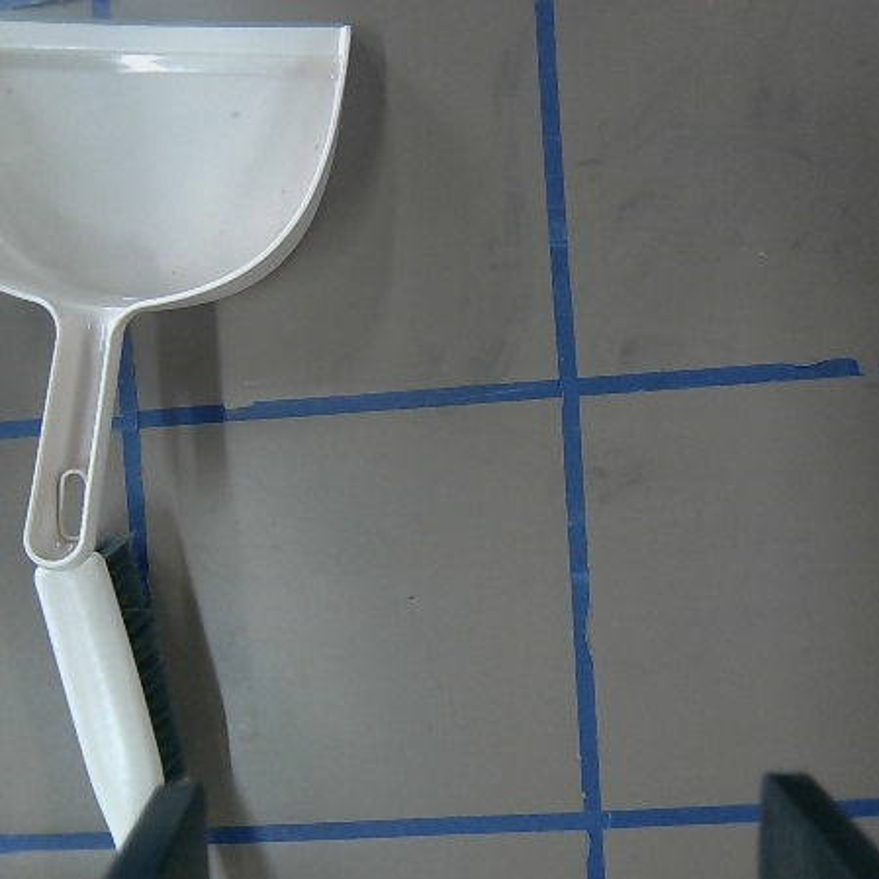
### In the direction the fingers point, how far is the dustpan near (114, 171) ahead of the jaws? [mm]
~359mm.

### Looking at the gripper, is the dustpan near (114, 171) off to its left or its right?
Left.

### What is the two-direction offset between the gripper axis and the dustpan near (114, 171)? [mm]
Left by 178mm, then up by 191mm.

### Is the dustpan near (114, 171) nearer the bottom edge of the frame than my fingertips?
No.

